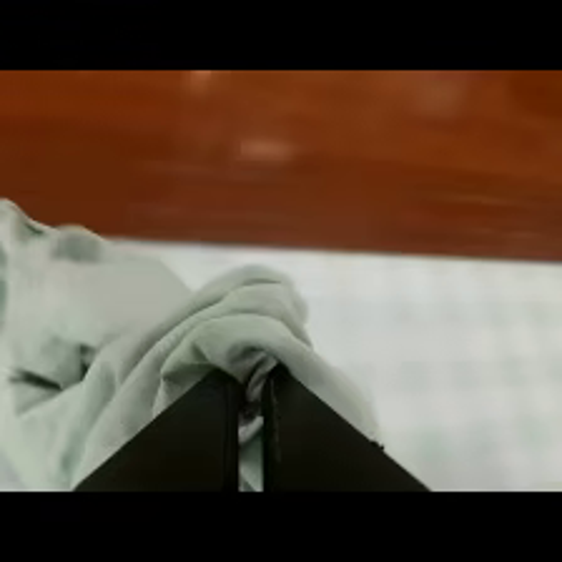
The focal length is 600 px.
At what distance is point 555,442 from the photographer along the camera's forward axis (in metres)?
0.727

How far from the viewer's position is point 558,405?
0.749m

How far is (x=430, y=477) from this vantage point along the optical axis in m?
0.645
